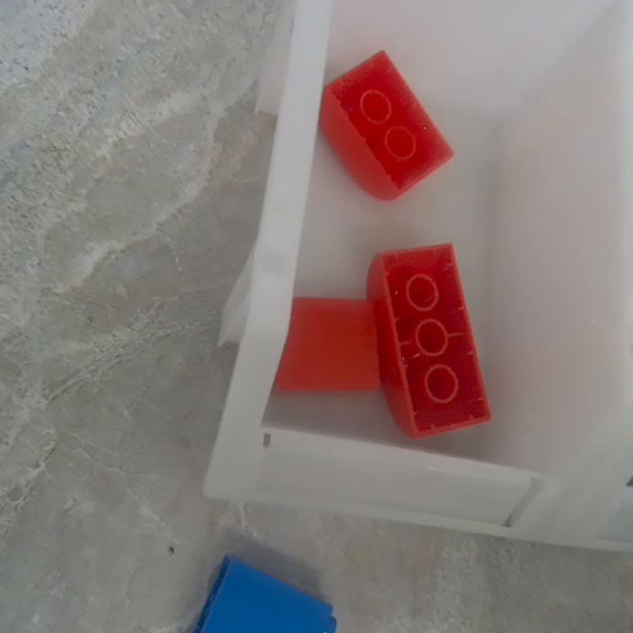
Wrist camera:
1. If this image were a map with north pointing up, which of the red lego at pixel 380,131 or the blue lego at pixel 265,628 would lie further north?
the red lego
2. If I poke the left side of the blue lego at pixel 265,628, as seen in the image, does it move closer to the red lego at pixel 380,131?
yes
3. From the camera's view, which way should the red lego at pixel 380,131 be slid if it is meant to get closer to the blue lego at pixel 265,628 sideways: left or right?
left
